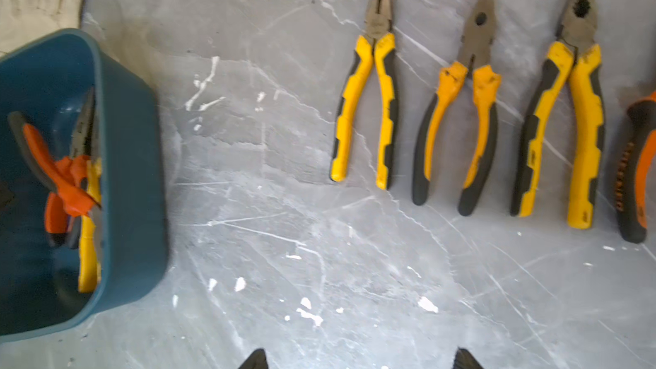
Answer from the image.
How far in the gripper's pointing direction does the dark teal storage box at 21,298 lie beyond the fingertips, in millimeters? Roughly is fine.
134 millimeters
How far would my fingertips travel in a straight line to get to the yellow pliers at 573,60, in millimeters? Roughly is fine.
245 millimeters
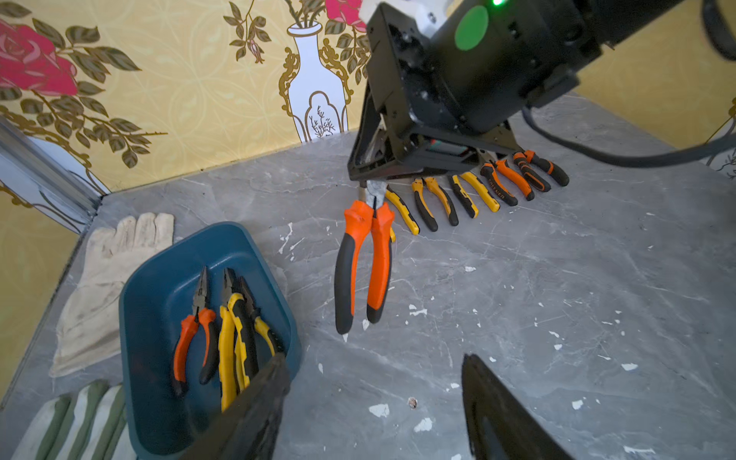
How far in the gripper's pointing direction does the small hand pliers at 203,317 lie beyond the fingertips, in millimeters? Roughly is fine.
187 millimeters
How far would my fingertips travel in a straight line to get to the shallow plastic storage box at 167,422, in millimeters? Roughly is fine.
305 millimeters
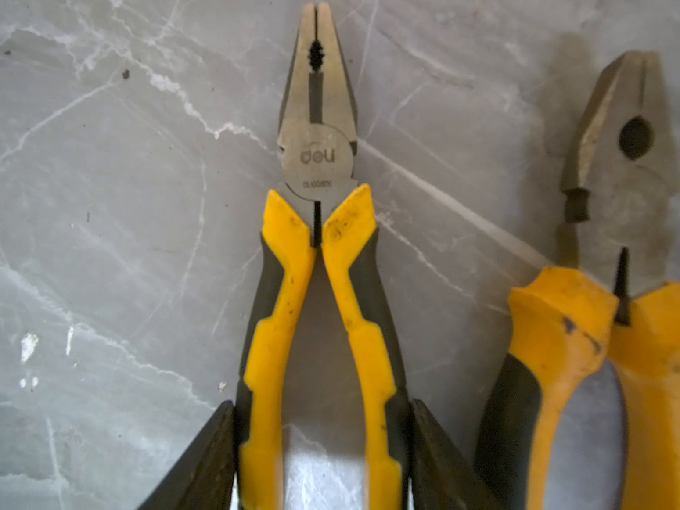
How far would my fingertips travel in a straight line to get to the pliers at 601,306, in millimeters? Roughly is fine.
85 millimeters
